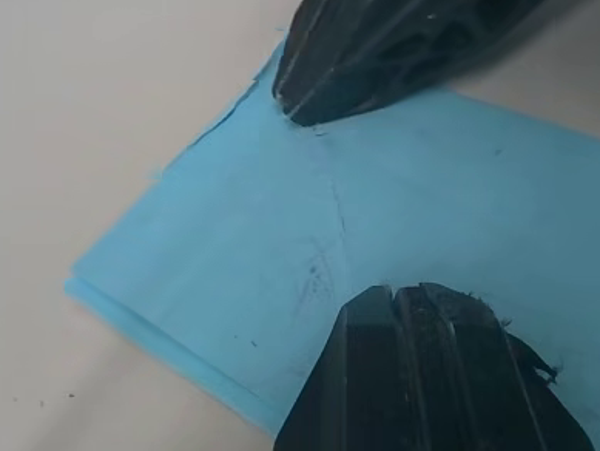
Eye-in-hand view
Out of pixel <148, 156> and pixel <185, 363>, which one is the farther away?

pixel <148, 156>

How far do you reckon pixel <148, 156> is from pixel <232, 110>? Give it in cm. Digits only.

1.9

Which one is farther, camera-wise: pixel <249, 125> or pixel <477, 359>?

pixel <249, 125>

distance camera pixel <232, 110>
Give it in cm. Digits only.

12.6

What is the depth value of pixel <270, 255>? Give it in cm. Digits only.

10.7

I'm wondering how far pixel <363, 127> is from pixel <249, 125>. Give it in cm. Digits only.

2.3

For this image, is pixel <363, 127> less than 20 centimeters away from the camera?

Yes.

